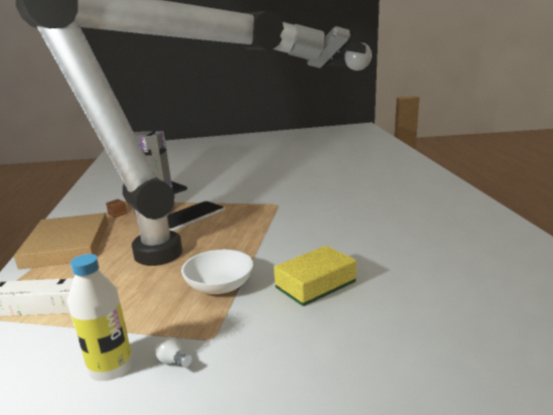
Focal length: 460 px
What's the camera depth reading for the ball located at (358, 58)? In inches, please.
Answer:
Roughly 39.3 in.
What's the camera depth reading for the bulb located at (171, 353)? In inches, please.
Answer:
Roughly 22.4 in.
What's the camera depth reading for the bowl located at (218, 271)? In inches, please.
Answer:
Roughly 31.2 in.
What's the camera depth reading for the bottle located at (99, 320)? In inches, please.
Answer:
Roughly 20.8 in.
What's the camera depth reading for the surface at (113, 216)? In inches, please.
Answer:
Roughly 41.8 in.
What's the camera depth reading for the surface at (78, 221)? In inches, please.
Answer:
Roughly 38.4 in.
